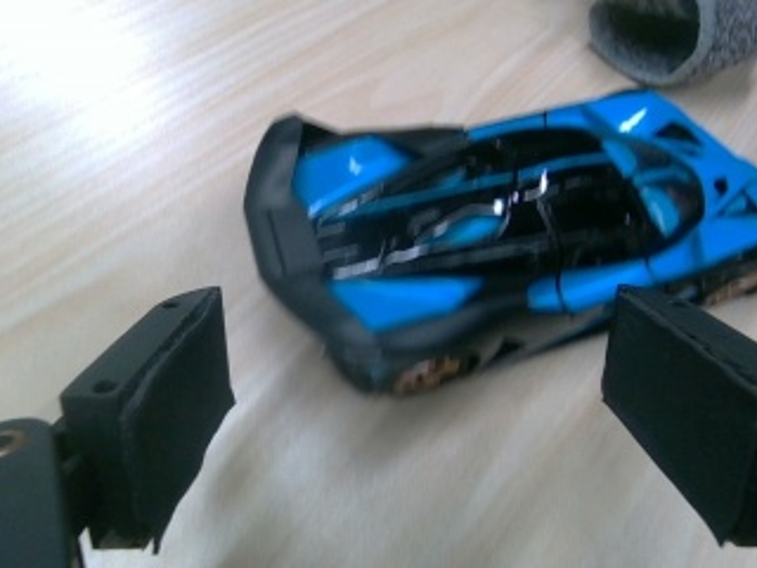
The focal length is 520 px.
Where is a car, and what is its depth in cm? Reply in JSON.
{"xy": [509, 242], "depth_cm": 11.9}
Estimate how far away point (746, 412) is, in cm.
6.2
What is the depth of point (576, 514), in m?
0.12
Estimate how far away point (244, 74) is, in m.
0.19
